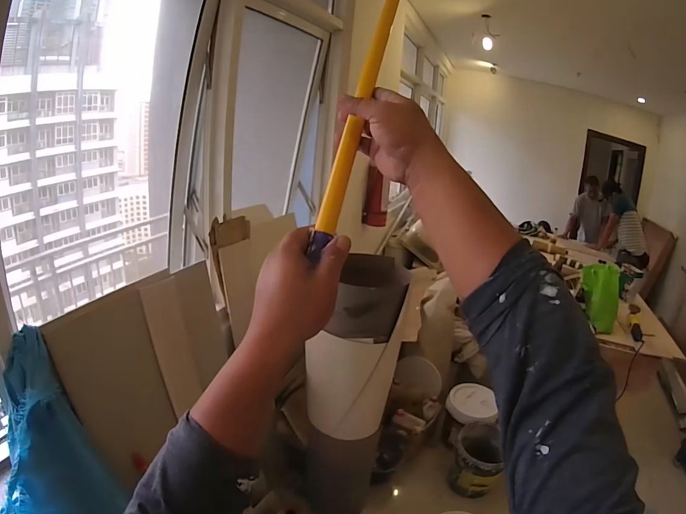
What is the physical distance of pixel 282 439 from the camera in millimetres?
1471

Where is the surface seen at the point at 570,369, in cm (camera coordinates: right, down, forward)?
(17.3, 8.4, 24.0)

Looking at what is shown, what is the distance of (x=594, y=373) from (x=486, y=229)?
153 mm

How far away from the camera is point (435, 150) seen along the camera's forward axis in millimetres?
338

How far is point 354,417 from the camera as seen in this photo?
1.167m

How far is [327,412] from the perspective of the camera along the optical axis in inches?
46.52

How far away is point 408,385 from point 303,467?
29.56 inches

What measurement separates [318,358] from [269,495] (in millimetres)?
689

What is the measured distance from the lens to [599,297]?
1494 millimetres

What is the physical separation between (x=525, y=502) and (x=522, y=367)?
110 mm

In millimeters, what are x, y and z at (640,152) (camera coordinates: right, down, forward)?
(4140, -1501, 3885)

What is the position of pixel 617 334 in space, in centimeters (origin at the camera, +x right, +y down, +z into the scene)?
(135.5, 37.0, 146.9)

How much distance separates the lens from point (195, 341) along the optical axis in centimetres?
107.5

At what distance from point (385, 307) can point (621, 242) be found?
10.194ft

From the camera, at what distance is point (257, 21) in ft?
4.629

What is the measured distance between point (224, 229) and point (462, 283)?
1020mm

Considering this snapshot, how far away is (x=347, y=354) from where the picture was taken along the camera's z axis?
1.086 m

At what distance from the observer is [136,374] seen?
0.874 m
